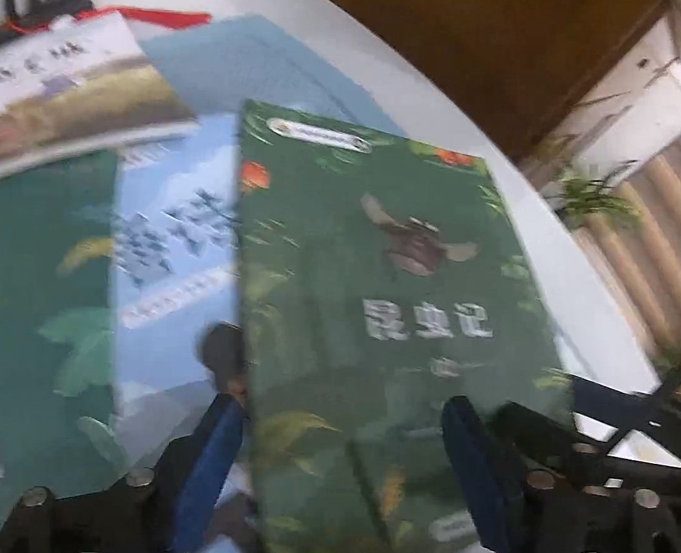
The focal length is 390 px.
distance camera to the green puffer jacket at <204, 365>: Not in the image.
blue mat pixel: <268, 66>
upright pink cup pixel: No upright pink cup in view.
landscape cover pixel: <30, 122>
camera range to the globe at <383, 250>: Not in this picture.
